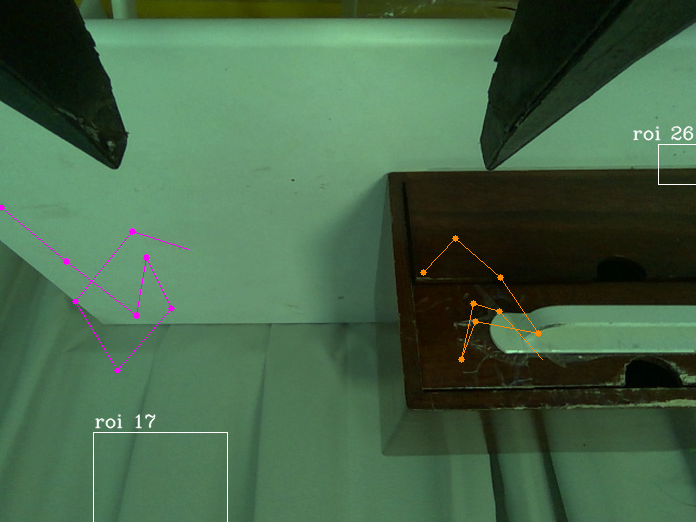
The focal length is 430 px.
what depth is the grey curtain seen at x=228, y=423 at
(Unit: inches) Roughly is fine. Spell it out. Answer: Twenty-four inches.
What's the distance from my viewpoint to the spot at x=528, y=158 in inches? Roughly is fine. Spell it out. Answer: Fifteen inches.
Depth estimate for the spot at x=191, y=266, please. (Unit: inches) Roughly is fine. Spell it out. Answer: Twenty-two inches.
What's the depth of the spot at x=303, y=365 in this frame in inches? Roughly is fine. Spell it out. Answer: Twenty-five inches.
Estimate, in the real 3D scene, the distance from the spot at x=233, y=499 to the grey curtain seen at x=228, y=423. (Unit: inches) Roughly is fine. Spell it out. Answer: Four inches.
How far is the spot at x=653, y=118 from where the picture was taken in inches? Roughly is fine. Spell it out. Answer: Fourteen inches.
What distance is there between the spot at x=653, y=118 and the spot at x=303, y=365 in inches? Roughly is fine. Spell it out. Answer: Twenty inches.
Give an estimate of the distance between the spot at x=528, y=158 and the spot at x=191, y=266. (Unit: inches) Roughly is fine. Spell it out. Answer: Sixteen inches.
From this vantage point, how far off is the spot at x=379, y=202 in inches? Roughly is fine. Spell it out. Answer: Seventeen inches.
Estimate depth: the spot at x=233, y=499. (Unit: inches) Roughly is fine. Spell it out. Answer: Twenty-two inches.
